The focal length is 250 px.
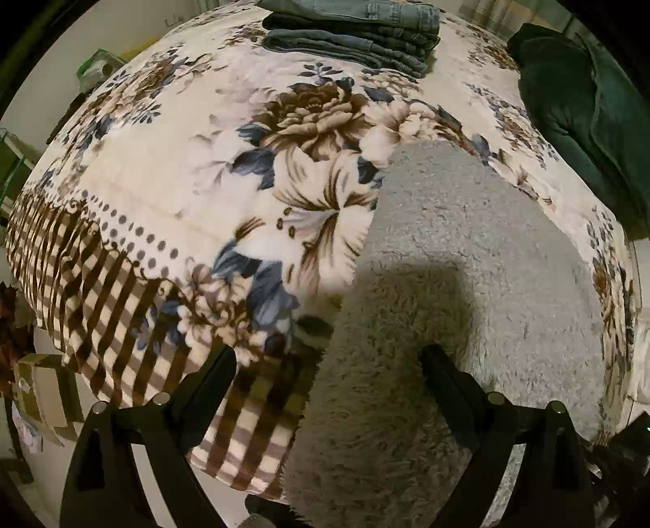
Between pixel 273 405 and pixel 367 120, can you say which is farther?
pixel 367 120

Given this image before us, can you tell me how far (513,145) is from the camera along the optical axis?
0.289 m

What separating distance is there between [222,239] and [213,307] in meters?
0.058

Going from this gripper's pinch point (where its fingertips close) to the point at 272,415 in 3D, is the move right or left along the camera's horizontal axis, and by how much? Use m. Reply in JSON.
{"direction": "left", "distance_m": 0.039}

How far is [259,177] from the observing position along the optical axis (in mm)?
224

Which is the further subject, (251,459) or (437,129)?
(437,129)

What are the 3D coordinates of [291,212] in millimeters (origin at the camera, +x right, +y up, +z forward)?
(-31, 54, 213)

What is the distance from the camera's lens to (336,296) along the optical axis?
18.5 centimetres

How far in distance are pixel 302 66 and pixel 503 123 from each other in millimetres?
371

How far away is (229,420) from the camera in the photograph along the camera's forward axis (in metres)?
0.157

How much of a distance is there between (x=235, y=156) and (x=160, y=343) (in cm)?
19.6

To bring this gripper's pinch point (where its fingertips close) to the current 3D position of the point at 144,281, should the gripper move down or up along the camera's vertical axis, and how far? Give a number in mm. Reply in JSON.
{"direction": "up", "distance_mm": 27}

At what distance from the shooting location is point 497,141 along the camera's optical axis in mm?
286

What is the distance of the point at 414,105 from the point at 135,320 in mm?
429

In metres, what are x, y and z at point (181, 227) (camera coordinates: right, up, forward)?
(-0.132, 0.041, 0.197)

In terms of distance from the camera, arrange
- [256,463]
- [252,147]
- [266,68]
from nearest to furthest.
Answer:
[256,463]
[252,147]
[266,68]

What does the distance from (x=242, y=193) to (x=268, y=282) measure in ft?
0.311

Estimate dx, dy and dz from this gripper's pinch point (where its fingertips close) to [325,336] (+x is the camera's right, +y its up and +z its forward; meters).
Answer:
(0.000, -0.012, 0.047)

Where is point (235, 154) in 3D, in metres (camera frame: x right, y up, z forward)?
(-0.097, 0.126, 0.230)

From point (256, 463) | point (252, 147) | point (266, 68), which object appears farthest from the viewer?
point (266, 68)

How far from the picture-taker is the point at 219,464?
15.1 centimetres

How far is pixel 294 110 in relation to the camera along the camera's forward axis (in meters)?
0.258

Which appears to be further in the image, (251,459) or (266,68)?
(266,68)

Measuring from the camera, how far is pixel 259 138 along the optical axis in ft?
0.783

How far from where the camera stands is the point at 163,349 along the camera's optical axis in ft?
0.529

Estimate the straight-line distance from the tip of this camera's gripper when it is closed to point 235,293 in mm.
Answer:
86

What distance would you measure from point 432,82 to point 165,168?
44.5cm
